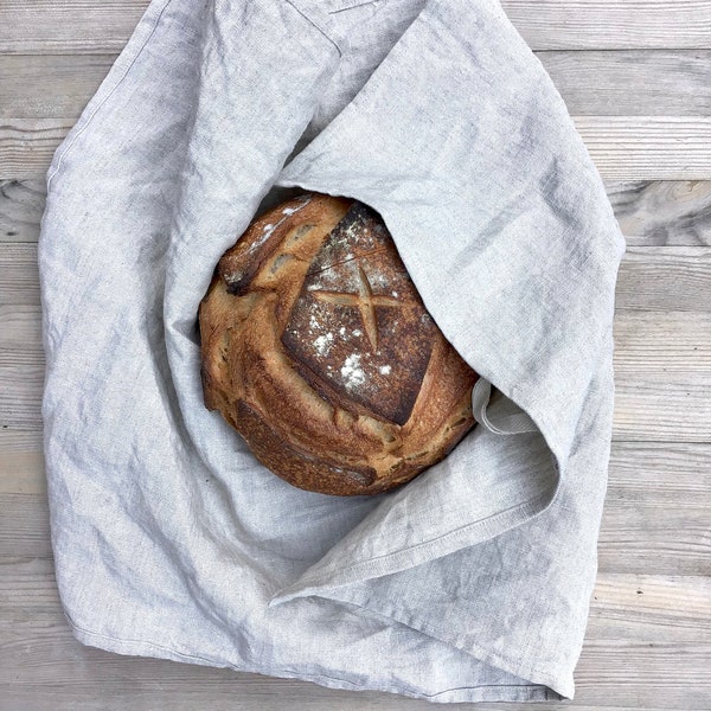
The distance between the camera and the bread wrapped in cloth comes out to 34.2 inches.
The bread wrapped in cloth is roughly 9.1 inches across.
